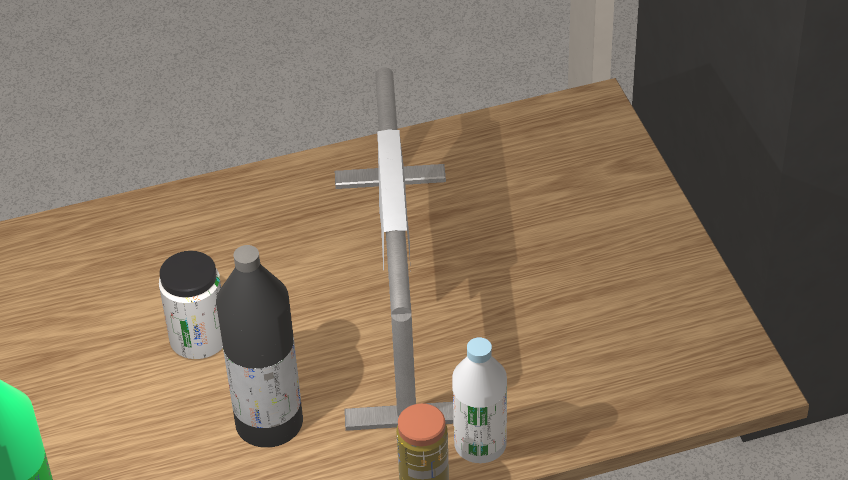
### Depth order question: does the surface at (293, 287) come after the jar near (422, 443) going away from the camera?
yes

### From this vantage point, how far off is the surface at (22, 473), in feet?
7.3 ft

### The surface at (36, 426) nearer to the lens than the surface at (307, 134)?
yes

